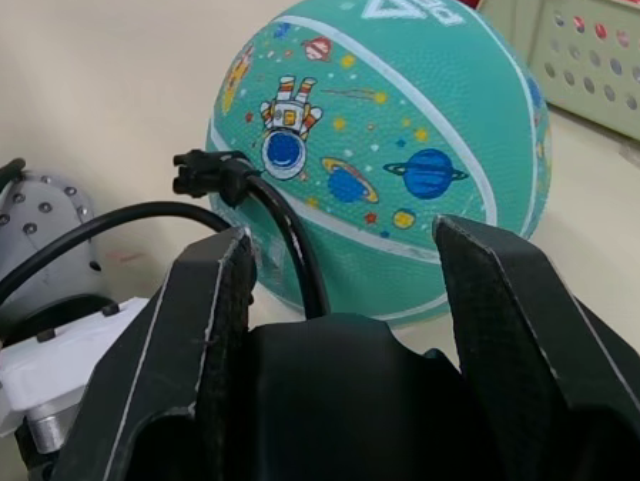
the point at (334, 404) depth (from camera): 2.9 inches.
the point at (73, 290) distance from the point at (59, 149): 7.9 inches.
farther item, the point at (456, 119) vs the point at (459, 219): The point at (456, 119).
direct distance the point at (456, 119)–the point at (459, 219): 5.3 inches.
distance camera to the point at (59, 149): 15.1 inches.
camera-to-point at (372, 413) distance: 2.9 inches.
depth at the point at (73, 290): 8.9 inches.
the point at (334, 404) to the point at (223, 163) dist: 6.3 inches.
